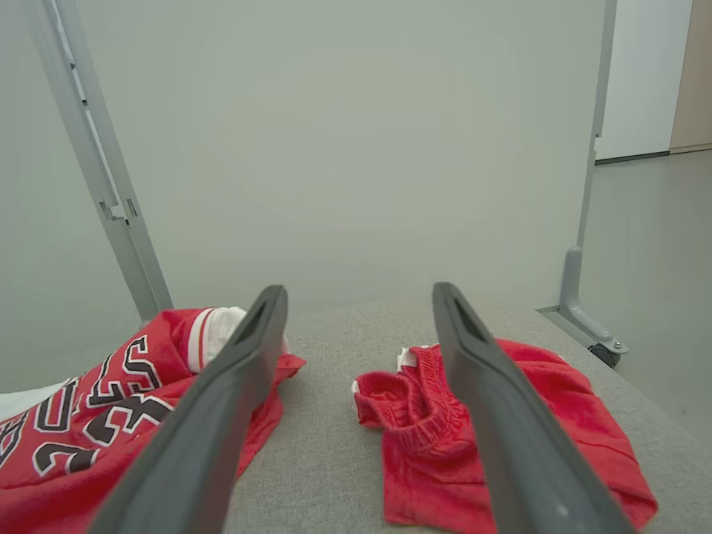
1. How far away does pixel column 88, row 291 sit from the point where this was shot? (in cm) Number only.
72.9
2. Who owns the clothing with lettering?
The photo can't show who owns it.
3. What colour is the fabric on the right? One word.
Red
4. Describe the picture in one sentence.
Two crumpled red pieces of fabric, one with white lettering, lie on a grey surface in front of pale panels, with two dark gripper fingers in the foreground.
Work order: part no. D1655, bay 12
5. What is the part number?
The part number is D1655.
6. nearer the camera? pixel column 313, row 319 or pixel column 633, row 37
pixel column 313, row 319
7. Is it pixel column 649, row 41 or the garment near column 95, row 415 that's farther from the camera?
pixel column 649, row 41
